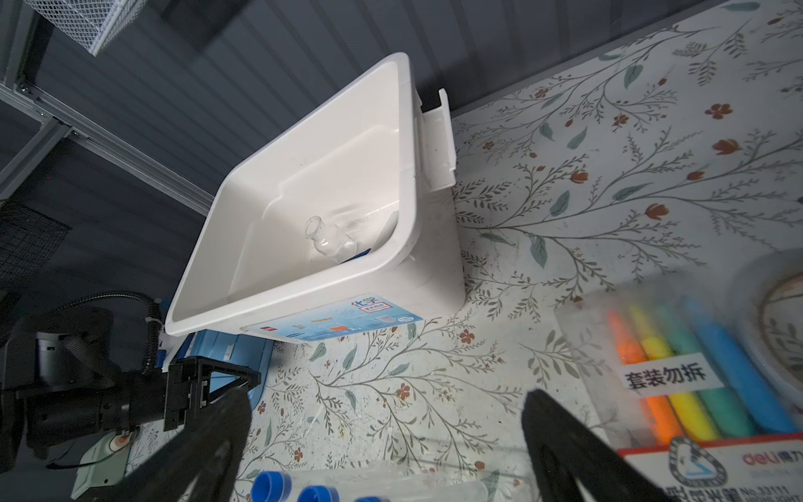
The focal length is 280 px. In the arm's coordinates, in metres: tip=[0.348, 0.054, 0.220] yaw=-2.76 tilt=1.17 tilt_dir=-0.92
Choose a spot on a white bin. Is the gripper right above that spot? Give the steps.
White bin: pixel (364, 161)
Spot straight below the gripper: (513, 436)
Gap right in the image: about -0.096 m
Gap up in the image: about 0.291 m
Image right, in the arm's axes = (cos(yaw), sin(yaw)) = (cos(-2.76), sin(-2.76)) = (-0.928, -0.372)
Image up, in the arm's axes = (-sin(yaw), cos(yaw)) = (0.372, -0.928)
Move = gap right * image right + gap up * image up = -0.096 * (-0.928, -0.372) + 0.291 * (0.372, -0.928) = (0.197, -0.234) m
New position = tip + move = (0.348, 0.054) + (0.197, -0.234) = (0.545, -0.180) m
Length of the move = sqrt(0.197^2 + (-0.234)^2) = 0.306 m
Lined up (within 0.02 m)? 0.306 >= 0.02, so no
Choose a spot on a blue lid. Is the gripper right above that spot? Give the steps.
Blue lid: pixel (274, 485)
Spot straight below the gripper: (513, 436)
Gap right in the image: about -0.107 m
Gap up in the image: about -0.025 m
Image right, in the arm's axes = (cos(yaw), sin(yaw)) = (cos(-2.76), sin(-2.76)) = (-0.928, -0.372)
Image up, in the arm's axes = (-sin(yaw), cos(yaw)) = (0.372, -0.928)
Move = gap right * image right + gap up * image up = -0.107 * (-0.928, -0.372) + (-0.025) * (0.372, -0.928) = (0.090, 0.063) m
New position = tip + move = (0.348, 0.054) + (0.090, 0.063) = (0.438, 0.117) m
Length of the move = sqrt(0.090^2 + 0.063^2) = 0.110 m
Lined up (within 0.02 m)? 0.110 >= 0.02, so no
